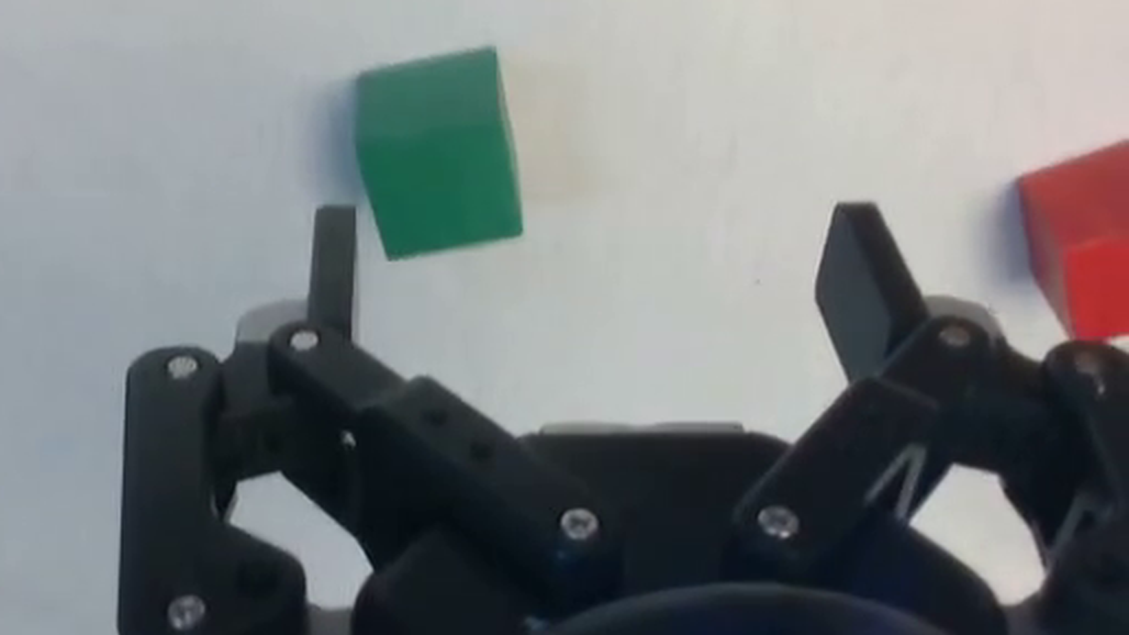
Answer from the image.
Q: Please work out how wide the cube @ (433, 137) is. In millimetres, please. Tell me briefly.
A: To grasp the cube @ (433, 137), the gripper must open about 51 millimetres.
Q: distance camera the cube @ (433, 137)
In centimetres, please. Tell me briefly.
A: From the viewpoint of this photo, the cube @ (433, 137) is 44.1 centimetres away.
